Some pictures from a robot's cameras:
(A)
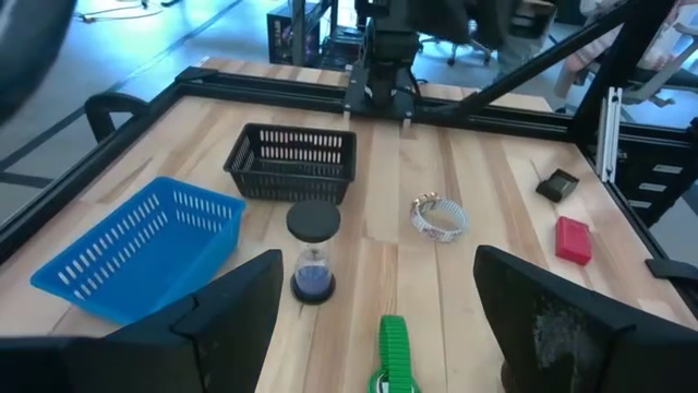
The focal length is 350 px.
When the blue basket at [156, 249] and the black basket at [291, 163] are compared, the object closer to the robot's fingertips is the blue basket.
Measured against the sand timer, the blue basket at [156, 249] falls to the left in the image.
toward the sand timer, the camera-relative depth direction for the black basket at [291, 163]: closer
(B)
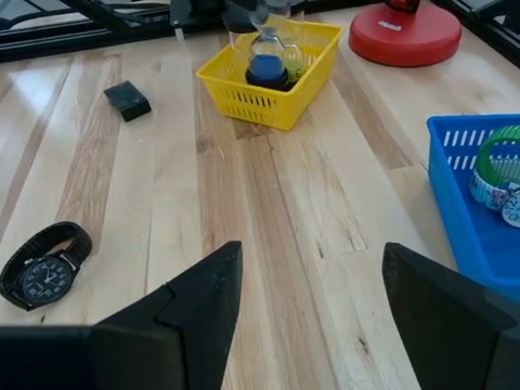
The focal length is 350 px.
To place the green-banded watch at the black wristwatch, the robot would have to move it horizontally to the left in the image.
